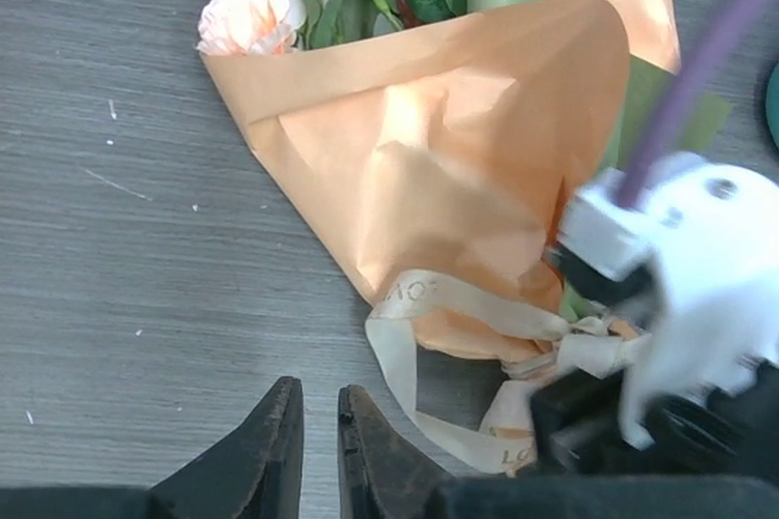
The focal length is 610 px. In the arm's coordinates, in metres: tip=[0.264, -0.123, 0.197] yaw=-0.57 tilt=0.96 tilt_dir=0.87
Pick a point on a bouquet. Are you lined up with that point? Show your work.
Bouquet: at (437, 102)
Where the gripper would land if it went straight down: (261, 381)
Offset right in the image ≈ 0.070 m
Offset up in the image ≈ 0.123 m
Image right, in the arm's axes = (cos(yaw), sin(yaw)) = (cos(-0.57), sin(-0.57)) = (0.842, -0.540)
Image up, in the arm's axes = (-sin(yaw), cos(yaw)) = (0.540, 0.842)
Move = offset right × image right + offset up × image up = 0.070 × (0.842, -0.540) + 0.123 × (0.540, 0.842) = (0.125, 0.066) m
New position = tip + move = (0.264, -0.123) + (0.125, 0.066) = (0.389, -0.057) m
Distance to move = √(0.125² + 0.066²) = 0.141 m
Lined up (within 0.02 m)? 0.141 ≥ 0.02, so no
